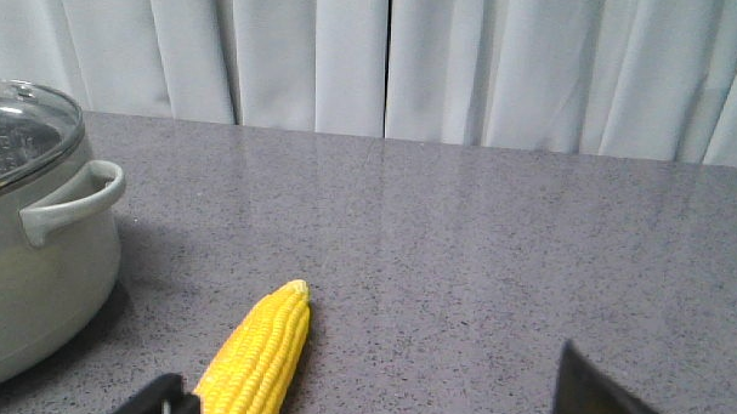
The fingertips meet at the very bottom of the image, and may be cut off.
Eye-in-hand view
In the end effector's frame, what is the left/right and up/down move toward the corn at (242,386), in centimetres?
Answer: It's 7.1 centimetres left and 11.9 centimetres down.
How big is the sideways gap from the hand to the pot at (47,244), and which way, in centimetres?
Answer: Should be 19.2 centimetres left.
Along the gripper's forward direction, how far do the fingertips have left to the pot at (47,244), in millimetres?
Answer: The pot at (47,244) is 239 millimetres ahead.
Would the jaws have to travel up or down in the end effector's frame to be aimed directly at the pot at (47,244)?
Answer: You'd move down.
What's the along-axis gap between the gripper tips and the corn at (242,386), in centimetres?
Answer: Approx. 18.8 centimetres.
